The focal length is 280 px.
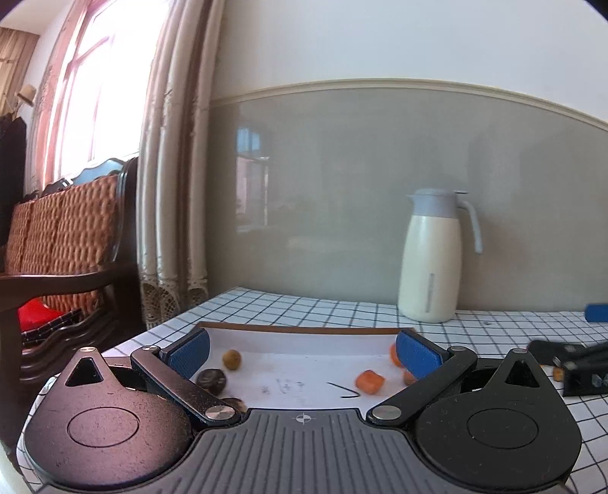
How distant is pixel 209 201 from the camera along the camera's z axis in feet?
2.607

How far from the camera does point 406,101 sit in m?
0.596

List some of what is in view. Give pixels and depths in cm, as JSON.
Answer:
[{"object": "small olive-brown fruit", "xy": [232, 359], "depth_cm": 35.9}, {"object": "wooden sofa", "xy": [64, 243], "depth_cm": 81.6}, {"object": "grey lid", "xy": [434, 204], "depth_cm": 51.8}]

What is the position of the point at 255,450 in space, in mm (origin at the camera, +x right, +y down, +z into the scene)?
(-10, 38, 49)

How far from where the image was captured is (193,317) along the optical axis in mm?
549

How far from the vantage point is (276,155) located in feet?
2.349

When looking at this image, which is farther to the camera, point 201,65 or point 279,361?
point 201,65

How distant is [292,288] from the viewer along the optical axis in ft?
2.475

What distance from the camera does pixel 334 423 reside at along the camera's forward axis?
5.8 centimetres

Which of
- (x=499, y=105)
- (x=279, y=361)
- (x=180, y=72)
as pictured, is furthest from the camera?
(x=180, y=72)

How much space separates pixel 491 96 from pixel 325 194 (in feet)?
1.747

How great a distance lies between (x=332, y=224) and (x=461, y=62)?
23.31 inches

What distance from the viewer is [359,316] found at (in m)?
0.589

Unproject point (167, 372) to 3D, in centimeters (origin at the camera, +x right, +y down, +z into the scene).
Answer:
(-4.3, 3.5, 7.8)

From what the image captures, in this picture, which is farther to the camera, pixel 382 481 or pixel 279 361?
pixel 279 361

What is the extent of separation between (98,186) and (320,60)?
0.818 meters

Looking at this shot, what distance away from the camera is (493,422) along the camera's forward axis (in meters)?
0.049

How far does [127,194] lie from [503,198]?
1.038m
